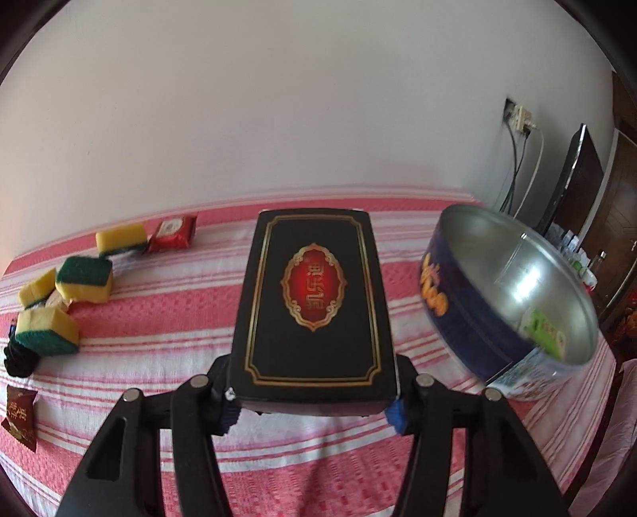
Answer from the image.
Range to the bench located at (319, 469)? Report lengths in inches.
The bench located at (319, 469) sits about 4.7 inches away.
Give me the range from the camera to the point at (356, 160). Report lengths in inches.
Roughly 15.8 inches.
How far is the round tin located at (514, 294) from where the picture was taken? Report lengths in inches.
Around 9.6 inches.
the camera and the red packet located at (172, 238) less than 4 inches apart?
Nope.
Measure how much further back the point at (442, 107) is relative to the point at (512, 354). Report lengths in inches.
9.1 inches farther.
